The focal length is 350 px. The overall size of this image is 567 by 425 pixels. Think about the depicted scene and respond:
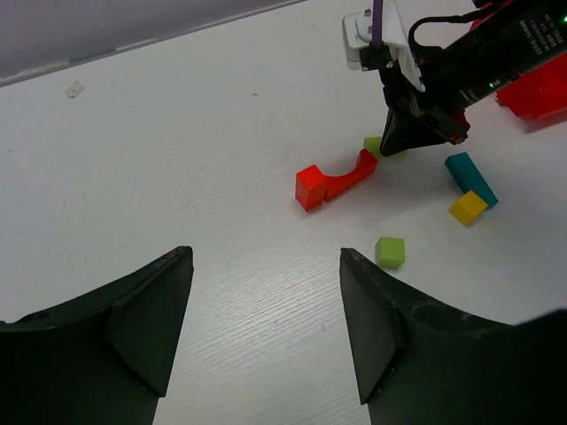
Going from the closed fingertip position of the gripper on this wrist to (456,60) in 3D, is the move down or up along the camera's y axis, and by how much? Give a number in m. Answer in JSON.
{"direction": "up", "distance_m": 0.148}

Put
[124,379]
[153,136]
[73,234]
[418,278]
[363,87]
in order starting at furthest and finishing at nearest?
[363,87] > [153,136] > [73,234] > [418,278] > [124,379]

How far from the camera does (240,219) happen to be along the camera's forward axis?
409mm

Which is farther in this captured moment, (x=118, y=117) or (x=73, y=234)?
(x=118, y=117)

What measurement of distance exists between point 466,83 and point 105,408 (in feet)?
1.098

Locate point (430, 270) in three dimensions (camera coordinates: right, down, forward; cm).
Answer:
(16.8, 6.0, 37.9)

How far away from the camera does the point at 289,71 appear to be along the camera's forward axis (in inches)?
20.28

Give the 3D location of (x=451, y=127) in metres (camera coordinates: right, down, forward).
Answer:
(0.166, -0.084, 0.328)

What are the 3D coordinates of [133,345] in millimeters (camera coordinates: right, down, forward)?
(-38, 34, 91)

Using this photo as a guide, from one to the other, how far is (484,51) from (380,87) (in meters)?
0.228

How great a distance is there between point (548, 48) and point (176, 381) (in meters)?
0.421

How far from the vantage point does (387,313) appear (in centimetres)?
8.0

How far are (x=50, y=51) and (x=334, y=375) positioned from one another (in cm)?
62.7

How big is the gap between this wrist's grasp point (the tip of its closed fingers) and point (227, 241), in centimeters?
25.3

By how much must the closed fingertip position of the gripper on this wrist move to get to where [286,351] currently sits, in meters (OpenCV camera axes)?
(0.015, 0.118, 0.194)

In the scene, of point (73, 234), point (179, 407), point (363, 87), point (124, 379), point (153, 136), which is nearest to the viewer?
point (124, 379)

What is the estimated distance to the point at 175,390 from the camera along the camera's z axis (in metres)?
0.329

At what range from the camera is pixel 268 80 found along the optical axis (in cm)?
50.8

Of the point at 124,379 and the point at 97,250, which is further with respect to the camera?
the point at 97,250

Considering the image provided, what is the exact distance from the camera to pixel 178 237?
0.400 m

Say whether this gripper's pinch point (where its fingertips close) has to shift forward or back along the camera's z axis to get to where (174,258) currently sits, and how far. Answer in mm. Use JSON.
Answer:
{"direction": "back", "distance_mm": 22}

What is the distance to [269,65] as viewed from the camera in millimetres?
521

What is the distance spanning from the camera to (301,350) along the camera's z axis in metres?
0.345

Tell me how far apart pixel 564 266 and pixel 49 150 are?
0.643m

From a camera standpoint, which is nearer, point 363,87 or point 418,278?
point 418,278

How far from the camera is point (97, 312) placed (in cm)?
7.8

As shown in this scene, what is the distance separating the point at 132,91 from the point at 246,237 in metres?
0.290
